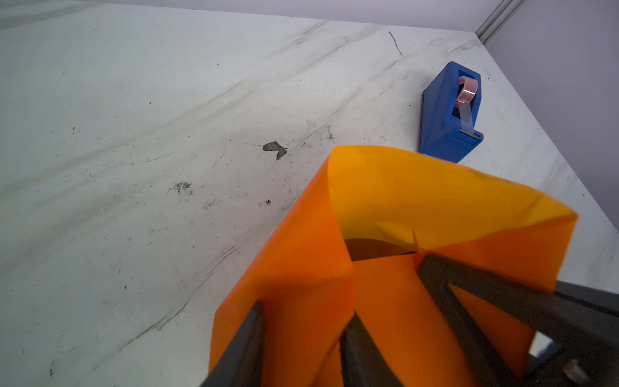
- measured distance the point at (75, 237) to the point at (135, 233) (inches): 2.0
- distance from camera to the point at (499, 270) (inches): 4.2
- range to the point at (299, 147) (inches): 12.1
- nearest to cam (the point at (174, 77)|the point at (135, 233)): point at (135, 233)
